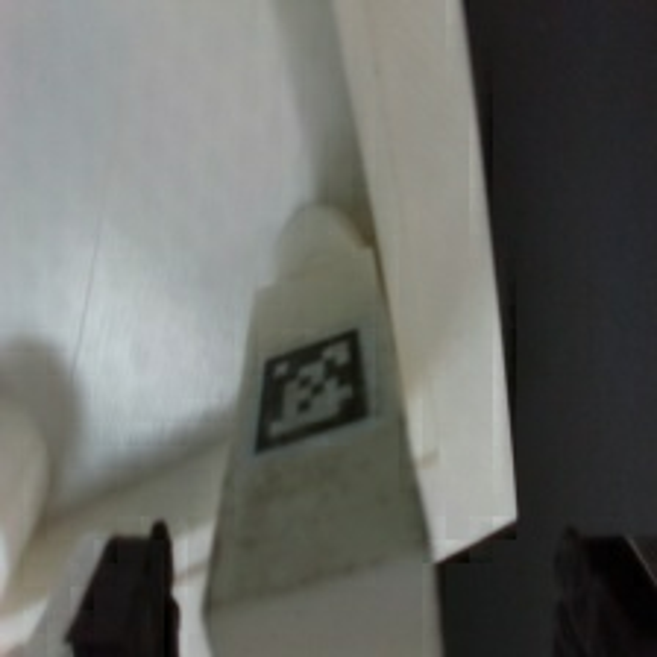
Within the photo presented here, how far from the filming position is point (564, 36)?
0.134m

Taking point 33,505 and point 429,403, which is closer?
point 429,403

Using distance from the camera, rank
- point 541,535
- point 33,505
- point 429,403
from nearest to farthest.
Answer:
point 429,403 → point 33,505 → point 541,535

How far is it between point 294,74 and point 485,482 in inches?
3.31

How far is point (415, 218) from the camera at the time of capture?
0.113m

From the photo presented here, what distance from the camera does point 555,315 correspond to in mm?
154

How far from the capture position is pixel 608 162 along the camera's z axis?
14.3 cm

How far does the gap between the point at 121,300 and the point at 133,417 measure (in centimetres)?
2.3

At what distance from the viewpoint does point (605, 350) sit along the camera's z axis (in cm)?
15.8

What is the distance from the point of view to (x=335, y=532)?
0.211 ft

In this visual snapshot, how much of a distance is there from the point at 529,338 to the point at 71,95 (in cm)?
14.5

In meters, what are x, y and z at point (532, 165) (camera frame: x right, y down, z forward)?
(0.061, -0.027, 0.142)

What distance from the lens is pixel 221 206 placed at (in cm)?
13.6

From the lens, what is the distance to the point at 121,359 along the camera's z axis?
5.74 inches

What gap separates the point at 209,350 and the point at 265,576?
8.9cm

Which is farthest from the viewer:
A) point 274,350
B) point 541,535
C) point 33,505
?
point 541,535

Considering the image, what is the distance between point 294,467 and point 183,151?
7.9 centimetres

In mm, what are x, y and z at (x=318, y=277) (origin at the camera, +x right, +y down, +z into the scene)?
(-4, -6, 113)

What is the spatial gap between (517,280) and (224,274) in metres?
0.093

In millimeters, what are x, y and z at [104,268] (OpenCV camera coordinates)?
(-68, -9, 139)

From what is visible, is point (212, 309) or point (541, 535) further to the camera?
point (541, 535)

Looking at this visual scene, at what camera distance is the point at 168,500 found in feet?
0.476

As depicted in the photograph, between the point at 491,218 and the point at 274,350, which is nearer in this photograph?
the point at 274,350
